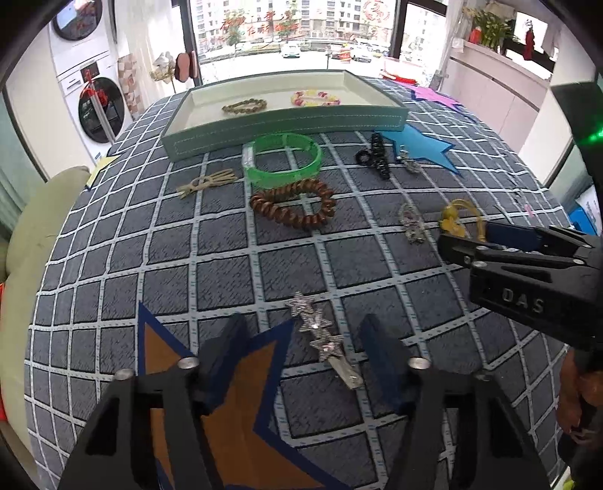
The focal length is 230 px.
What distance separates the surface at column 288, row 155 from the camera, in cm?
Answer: 20.8 cm
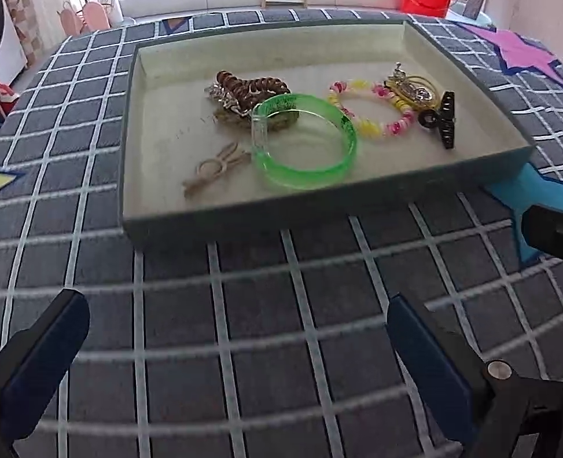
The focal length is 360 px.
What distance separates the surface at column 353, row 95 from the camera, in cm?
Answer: 27.9 cm
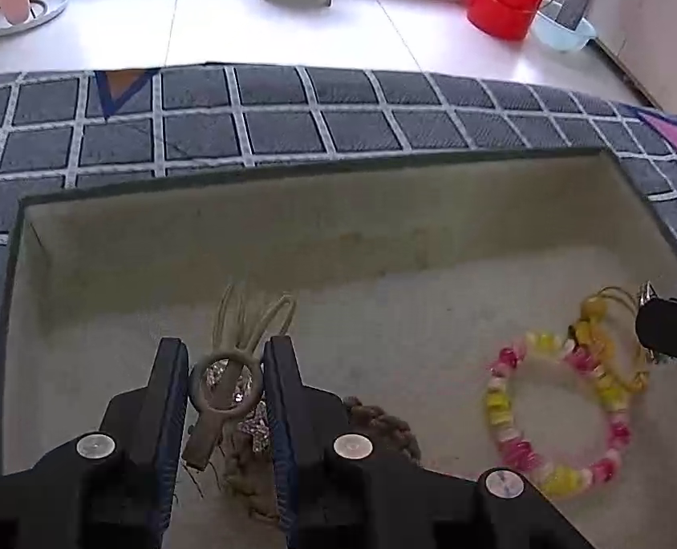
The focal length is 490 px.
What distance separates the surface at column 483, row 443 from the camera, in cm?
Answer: 16.7 cm
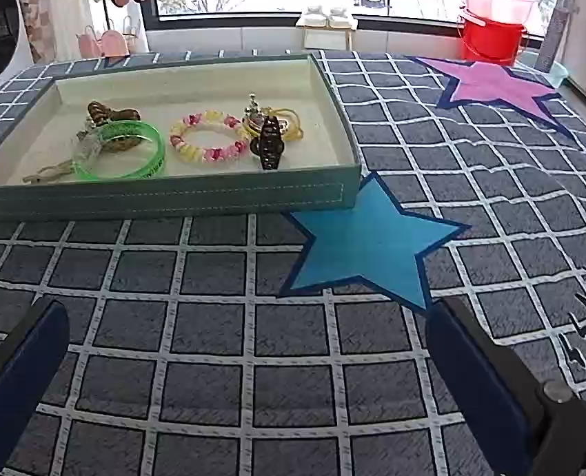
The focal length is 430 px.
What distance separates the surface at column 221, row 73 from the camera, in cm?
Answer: 40.6 cm
